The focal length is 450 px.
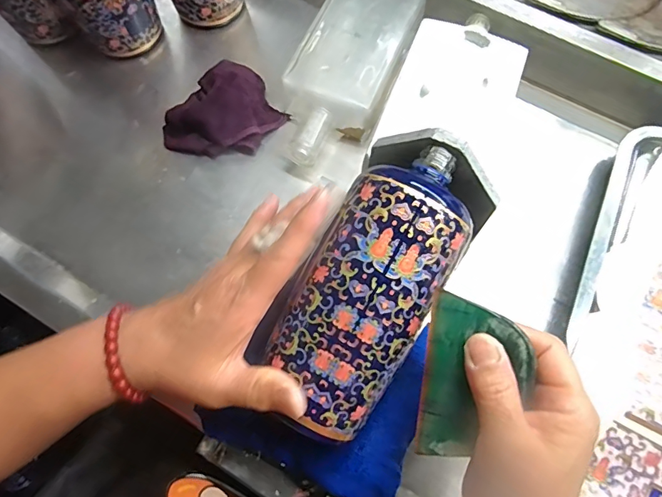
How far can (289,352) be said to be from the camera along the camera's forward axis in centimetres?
26.4

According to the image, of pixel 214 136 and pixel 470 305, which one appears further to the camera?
pixel 214 136

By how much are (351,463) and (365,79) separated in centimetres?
31.7

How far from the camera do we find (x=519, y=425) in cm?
22.4

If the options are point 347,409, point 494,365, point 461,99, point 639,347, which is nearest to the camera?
point 494,365

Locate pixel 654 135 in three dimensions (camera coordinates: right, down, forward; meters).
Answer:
(0.297, -0.104, 0.418)

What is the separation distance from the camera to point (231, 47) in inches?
20.14

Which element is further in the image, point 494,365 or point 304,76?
point 304,76

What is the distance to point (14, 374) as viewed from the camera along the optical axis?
10.70 inches

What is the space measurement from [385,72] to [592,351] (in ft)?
0.956

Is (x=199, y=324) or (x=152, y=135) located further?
(x=152, y=135)

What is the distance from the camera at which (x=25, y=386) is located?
0.869ft

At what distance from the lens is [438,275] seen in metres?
0.266

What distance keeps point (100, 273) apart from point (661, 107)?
536 millimetres

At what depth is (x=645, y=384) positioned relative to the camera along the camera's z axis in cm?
33.7

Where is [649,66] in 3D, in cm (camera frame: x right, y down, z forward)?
(30.2, -17.2, 43.1)

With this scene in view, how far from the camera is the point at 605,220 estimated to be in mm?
383

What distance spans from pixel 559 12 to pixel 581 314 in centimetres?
31.1

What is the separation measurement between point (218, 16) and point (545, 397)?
1.541 ft

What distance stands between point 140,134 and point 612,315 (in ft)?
1.495

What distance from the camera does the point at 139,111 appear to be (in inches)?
18.10

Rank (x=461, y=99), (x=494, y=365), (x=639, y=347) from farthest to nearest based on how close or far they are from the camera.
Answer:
1. (x=461, y=99)
2. (x=639, y=347)
3. (x=494, y=365)

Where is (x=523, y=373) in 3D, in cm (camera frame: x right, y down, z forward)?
(10.4, 6.7, 24.4)
